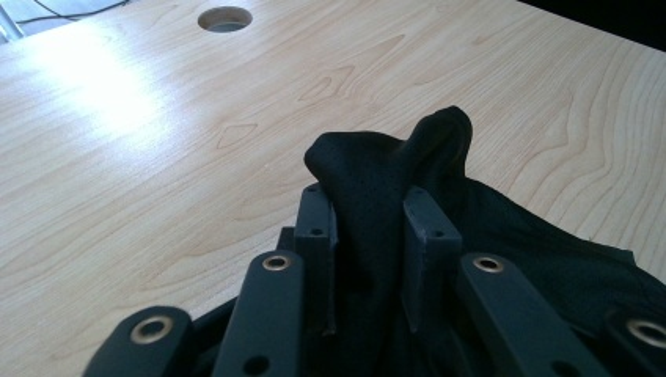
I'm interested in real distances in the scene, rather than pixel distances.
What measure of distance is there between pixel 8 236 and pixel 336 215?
182 mm

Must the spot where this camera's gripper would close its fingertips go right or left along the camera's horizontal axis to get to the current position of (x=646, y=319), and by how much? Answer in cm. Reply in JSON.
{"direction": "right", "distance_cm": 4.4}

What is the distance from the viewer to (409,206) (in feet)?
0.312

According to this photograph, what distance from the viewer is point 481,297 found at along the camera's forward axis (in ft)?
0.198

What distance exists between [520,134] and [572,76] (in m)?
0.101

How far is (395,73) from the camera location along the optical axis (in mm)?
274

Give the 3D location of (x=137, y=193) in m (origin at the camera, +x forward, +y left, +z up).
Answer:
(0.191, 0.110, -0.003)

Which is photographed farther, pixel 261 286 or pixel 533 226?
pixel 533 226

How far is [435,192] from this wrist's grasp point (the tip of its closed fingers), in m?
0.041

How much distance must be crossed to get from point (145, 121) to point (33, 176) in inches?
2.70

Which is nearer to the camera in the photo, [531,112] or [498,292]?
[498,292]

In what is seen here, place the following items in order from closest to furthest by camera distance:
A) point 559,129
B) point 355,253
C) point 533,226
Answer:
1. point 355,253
2. point 533,226
3. point 559,129

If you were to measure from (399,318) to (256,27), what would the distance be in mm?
296

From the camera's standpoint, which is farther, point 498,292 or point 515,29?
point 515,29

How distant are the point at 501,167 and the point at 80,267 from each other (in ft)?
0.787

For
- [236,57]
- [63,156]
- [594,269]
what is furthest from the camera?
[236,57]

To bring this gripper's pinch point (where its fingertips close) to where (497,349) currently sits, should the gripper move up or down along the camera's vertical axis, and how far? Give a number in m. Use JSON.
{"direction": "down", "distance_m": 0.017}

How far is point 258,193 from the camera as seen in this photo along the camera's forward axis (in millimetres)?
194

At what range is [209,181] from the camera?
199 millimetres

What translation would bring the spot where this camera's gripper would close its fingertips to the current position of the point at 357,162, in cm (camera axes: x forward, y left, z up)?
(-0.5, 0.2, 1.6)

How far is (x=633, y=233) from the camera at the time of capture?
0.188m

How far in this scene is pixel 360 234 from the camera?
0.307ft

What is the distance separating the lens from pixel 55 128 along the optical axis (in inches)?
8.70

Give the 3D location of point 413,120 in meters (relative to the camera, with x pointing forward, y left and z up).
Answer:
(0.239, -0.057, 0.048)

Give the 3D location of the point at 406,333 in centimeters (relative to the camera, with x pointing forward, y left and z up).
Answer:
(9.0, -1.9, -3.8)

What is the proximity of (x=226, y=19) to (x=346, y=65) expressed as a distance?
0.133 meters

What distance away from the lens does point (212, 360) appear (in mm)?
61
